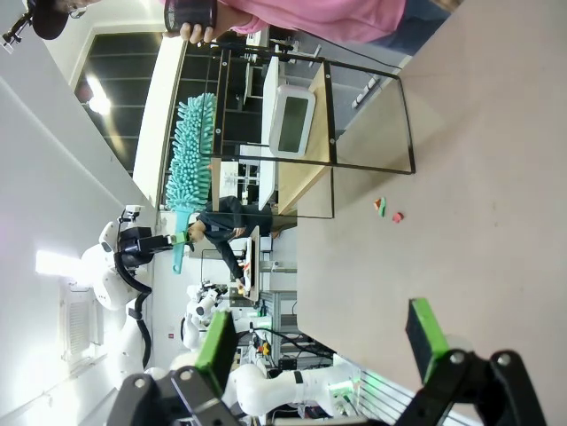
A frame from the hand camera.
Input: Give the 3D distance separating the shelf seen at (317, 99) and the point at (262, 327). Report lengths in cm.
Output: around 203.2 centimetres
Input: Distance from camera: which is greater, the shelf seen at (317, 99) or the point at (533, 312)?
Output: the shelf seen at (317, 99)
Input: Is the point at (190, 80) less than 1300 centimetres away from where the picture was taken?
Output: yes
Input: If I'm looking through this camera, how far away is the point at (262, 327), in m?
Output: around 2.317 metres
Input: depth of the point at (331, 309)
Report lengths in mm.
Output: around 862 millimetres
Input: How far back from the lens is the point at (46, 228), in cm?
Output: around 216.7 centimetres
